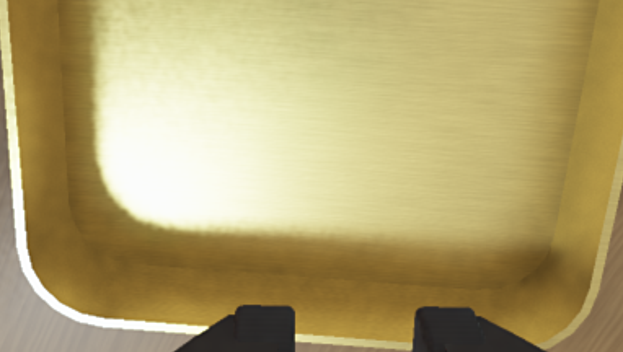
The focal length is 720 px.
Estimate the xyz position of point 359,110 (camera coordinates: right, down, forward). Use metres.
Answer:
(0.019, -0.027, 0.297)

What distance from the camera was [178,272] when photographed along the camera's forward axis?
0.321 meters

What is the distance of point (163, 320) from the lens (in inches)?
11.20

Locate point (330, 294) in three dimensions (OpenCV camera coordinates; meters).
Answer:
(0.008, 0.051, 0.312)

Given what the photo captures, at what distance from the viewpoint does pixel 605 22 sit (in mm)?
271

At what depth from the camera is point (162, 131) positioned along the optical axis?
0.303 m

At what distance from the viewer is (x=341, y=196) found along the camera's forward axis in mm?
311

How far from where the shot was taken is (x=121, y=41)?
29.0 centimetres

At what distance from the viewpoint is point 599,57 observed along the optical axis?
27.5cm

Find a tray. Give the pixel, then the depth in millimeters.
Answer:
(325, 41), 288 millimeters

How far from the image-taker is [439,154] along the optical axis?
0.303 meters
